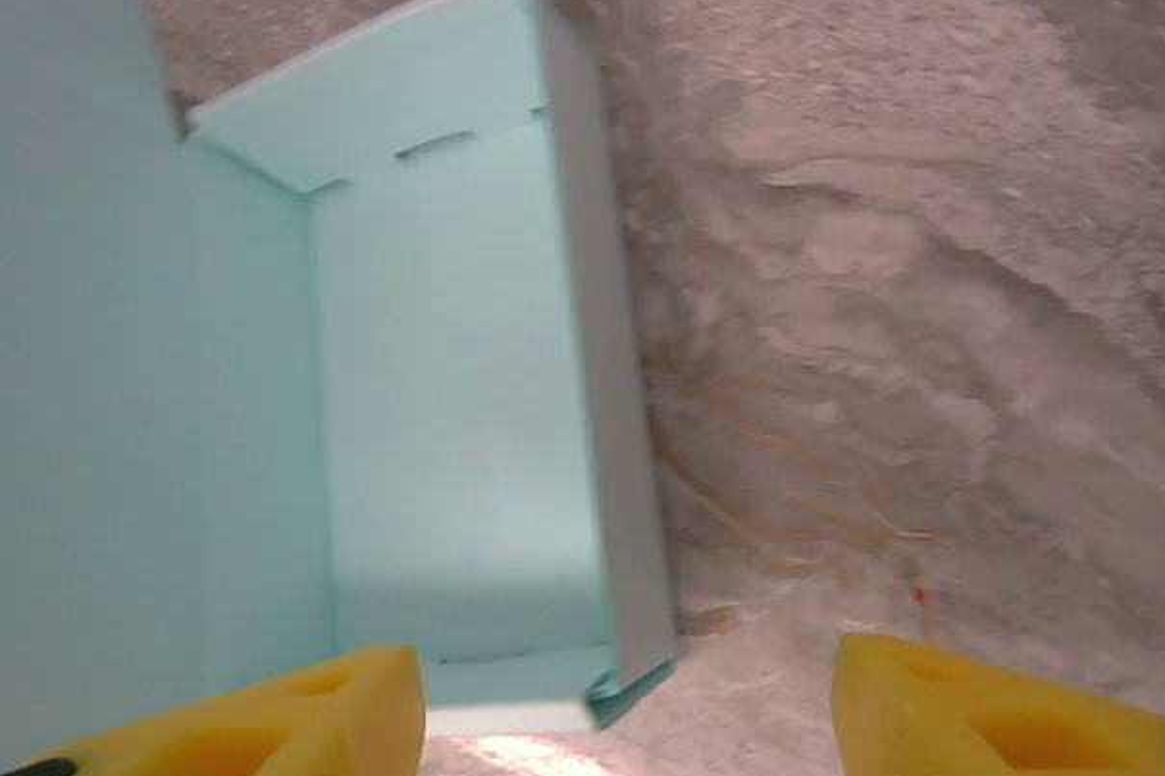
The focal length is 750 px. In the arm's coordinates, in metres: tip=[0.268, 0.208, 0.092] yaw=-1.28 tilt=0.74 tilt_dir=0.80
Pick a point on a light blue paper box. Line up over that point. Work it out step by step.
Light blue paper box: at (322, 389)
Going straight down, the gripper lands at: (771, 612)
Error right in the image ≈ -0.127 m
Error up in the image ≈ 0.061 m
Image right, in the arm's axes = (cos(yaw), sin(yaw)) = (cos(-1.28), sin(-1.28)) = (0.287, -0.958)
Image up, in the arm's axes = (-sin(yaw), cos(yaw)) = (0.958, 0.287)
Move = error right × image right + error up × image up = -0.127 × (0.287, -0.958) + 0.061 × (0.958, 0.287) = (0.022, 0.139) m
Goal = tip + move = (0.268, 0.208) + (0.022, 0.139) = (0.290, 0.347) m
Length of the move = √(0.022² + 0.139²) = 0.141 m
Lined up already (within 0.02 m)? 0.141 ≥ 0.02, so no
